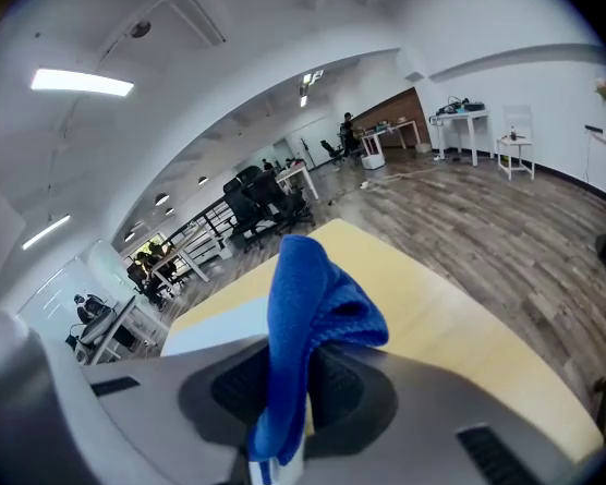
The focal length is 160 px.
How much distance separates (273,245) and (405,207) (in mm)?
1853

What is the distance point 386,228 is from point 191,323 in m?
1.725

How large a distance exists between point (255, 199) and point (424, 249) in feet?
6.229

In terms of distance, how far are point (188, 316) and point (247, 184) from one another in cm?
169.9

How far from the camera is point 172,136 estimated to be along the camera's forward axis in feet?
7.360

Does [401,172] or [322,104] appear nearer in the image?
[401,172]

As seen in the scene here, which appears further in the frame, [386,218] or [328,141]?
[328,141]

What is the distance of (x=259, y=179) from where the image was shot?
1.782 metres

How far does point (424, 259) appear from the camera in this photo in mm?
1075

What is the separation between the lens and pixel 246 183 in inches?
70.42

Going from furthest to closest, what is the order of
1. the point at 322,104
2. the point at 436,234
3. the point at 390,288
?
the point at 322,104 → the point at 436,234 → the point at 390,288

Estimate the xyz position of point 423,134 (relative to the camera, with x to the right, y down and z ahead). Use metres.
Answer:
(2.837, -2.567, 3.040)

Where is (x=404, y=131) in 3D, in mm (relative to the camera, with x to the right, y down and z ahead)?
(2760, -3028, 3635)

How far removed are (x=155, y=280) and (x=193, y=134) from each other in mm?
2993

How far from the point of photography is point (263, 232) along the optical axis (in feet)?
10.057

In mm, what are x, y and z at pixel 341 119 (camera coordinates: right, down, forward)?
(1184, -3710, 4302)

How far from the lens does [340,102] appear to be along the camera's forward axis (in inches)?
159.23

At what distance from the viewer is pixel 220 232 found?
128.59 inches

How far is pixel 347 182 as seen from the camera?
3497mm

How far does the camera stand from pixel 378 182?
2.715 m

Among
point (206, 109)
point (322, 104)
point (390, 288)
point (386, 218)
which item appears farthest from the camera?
point (322, 104)

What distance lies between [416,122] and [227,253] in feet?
16.888
